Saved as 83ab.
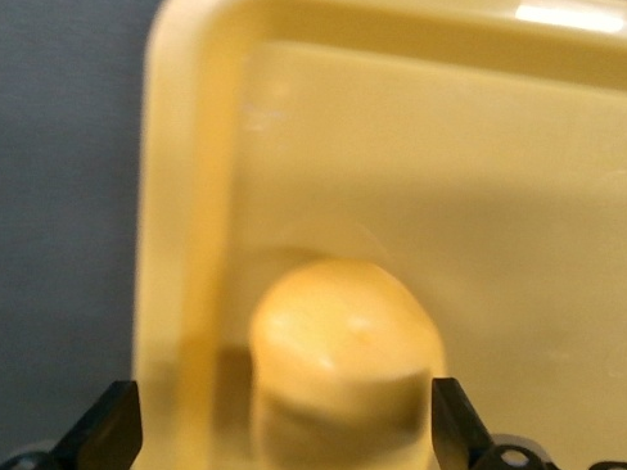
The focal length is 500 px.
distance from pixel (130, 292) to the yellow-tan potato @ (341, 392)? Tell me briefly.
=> About 3.8 inches, straight-line.
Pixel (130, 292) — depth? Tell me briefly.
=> Maybe 7.7 inches.
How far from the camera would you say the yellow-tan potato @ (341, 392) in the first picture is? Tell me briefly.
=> 5.8 inches.
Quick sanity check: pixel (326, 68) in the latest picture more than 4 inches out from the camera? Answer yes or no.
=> yes
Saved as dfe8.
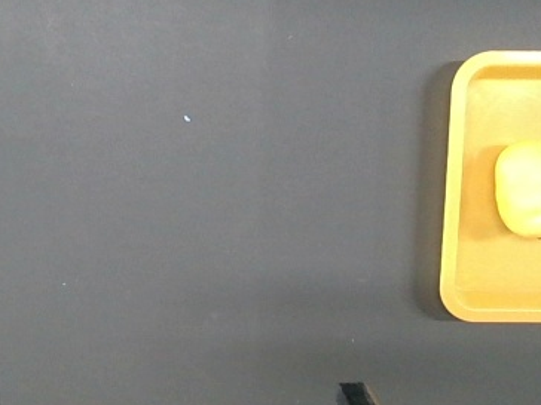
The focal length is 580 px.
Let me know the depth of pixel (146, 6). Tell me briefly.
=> Maybe 22.0 inches.
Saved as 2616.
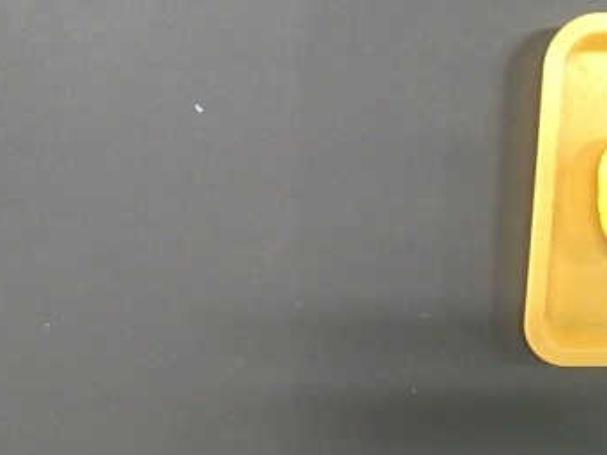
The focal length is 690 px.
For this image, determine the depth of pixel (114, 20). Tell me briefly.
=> It's 20.4 inches away.
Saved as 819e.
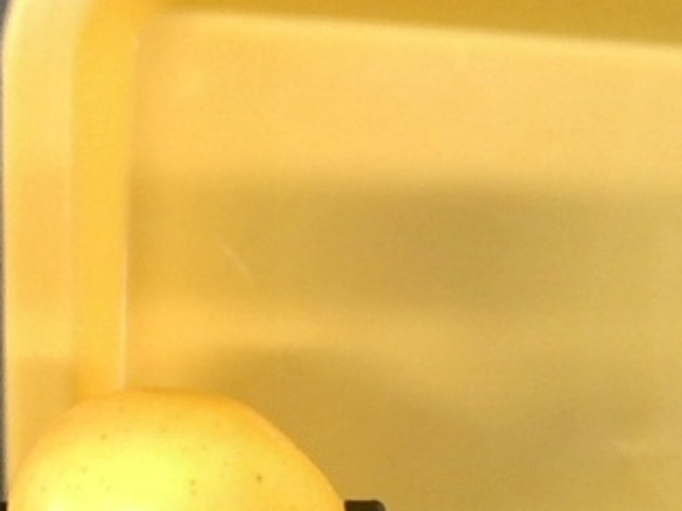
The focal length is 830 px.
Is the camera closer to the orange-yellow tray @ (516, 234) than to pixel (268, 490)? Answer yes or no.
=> no
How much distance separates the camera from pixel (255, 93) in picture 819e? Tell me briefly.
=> I'd estimate 7.9 inches.
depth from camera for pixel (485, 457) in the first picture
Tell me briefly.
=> It's roughly 4.2 inches from the lens.
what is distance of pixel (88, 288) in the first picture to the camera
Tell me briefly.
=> Roughly 7.7 inches.
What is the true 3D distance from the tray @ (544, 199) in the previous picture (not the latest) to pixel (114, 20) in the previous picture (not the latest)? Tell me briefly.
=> Close to 13.8 inches.
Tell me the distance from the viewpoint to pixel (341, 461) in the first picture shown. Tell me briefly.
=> Looks like 6.1 inches.
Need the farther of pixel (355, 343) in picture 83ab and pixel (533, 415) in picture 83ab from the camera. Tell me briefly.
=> Pixel (533, 415) in picture 83ab is further away.
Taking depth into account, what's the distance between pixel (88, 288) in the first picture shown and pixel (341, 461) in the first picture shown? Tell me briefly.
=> Approximately 4.5 inches.
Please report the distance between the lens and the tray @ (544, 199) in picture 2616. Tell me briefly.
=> It's about 20.9 inches away.
